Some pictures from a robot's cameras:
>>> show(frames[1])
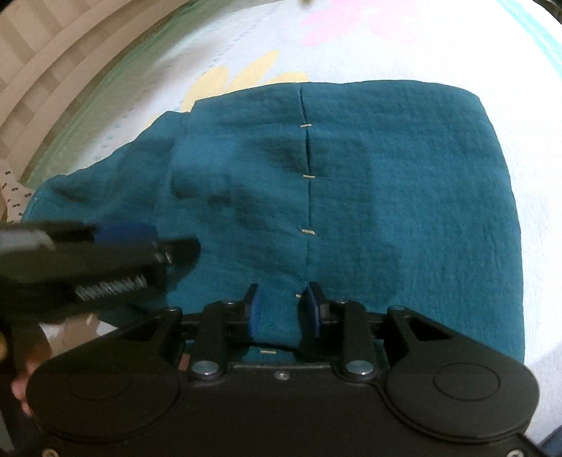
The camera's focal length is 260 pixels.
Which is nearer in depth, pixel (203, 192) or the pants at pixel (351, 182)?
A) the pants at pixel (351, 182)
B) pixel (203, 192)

A) the pants at pixel (351, 182)

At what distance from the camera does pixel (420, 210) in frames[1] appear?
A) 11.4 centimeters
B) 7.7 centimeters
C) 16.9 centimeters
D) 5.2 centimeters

A) 11.4 centimeters

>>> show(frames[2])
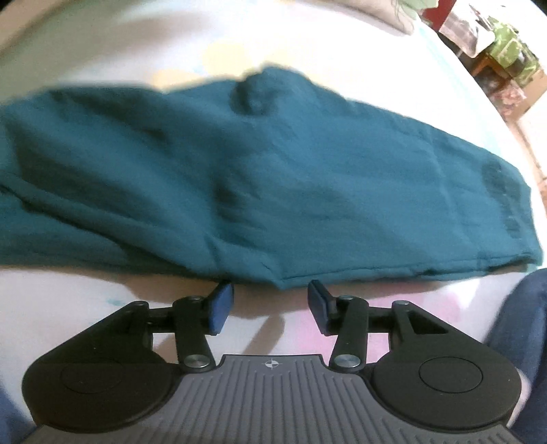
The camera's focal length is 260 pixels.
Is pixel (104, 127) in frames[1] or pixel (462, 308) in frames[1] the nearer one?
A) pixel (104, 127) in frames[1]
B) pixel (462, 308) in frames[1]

B) pixel (462, 308) in frames[1]

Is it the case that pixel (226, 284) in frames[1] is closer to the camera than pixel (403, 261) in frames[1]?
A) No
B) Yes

A) No

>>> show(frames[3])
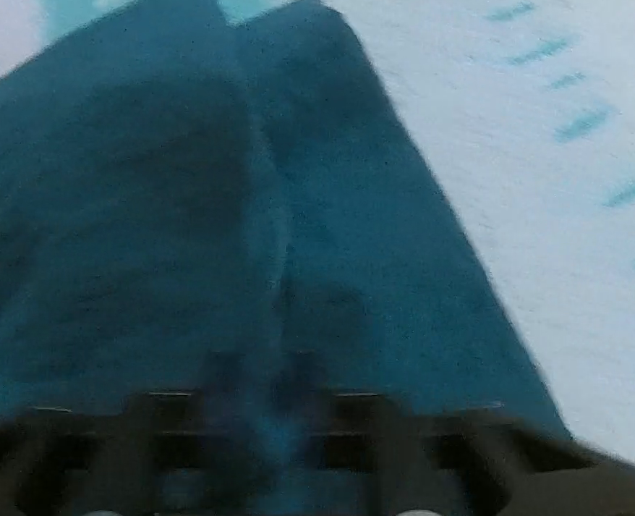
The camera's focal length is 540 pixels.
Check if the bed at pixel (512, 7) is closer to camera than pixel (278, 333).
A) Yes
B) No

B) No

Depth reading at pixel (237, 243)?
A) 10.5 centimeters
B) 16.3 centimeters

B) 16.3 centimeters

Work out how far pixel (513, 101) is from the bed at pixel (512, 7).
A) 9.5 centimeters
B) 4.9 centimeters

B) 4.9 centimeters

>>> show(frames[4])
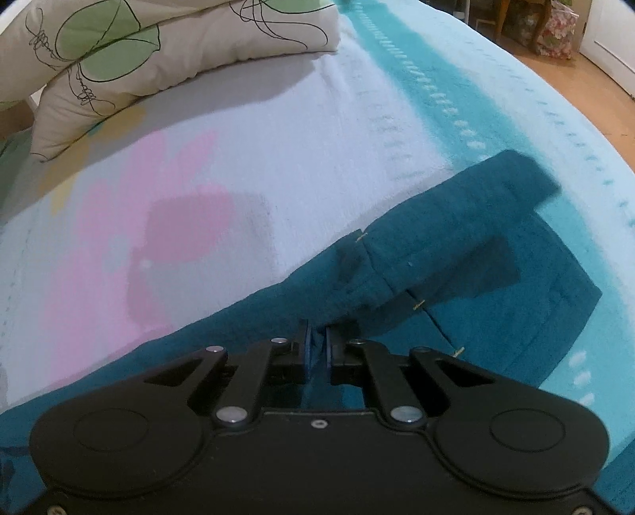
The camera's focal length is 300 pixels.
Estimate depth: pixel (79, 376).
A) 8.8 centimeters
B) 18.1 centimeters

B) 18.1 centimeters

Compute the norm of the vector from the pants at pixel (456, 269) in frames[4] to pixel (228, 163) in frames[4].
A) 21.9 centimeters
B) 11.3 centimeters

A) 21.9 centimeters

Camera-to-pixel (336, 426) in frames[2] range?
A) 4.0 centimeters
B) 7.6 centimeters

A) 4.0 centimeters

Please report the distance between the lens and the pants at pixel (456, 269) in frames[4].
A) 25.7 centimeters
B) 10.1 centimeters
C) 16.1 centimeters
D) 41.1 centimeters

C) 16.1 centimeters

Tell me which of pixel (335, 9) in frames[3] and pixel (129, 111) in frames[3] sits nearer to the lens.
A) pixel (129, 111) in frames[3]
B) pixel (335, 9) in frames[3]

A) pixel (129, 111) in frames[3]

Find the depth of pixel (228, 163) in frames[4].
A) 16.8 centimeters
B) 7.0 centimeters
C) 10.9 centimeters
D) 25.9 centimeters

D) 25.9 centimeters

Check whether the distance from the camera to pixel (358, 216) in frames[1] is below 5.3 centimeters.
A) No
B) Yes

A) No

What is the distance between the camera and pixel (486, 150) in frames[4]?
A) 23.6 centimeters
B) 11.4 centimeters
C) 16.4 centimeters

A) 23.6 centimeters

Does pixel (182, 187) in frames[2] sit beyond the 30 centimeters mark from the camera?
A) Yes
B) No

B) No

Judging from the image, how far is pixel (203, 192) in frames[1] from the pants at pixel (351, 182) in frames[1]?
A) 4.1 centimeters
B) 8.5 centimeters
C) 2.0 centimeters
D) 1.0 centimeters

B) 8.5 centimeters

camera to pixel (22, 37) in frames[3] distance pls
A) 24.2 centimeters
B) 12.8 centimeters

A) 24.2 centimeters

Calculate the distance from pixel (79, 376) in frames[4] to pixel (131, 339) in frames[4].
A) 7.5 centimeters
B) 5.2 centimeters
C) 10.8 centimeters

A) 7.5 centimeters

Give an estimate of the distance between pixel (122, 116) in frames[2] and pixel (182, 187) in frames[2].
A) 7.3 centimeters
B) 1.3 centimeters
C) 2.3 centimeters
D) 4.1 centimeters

A) 7.3 centimeters

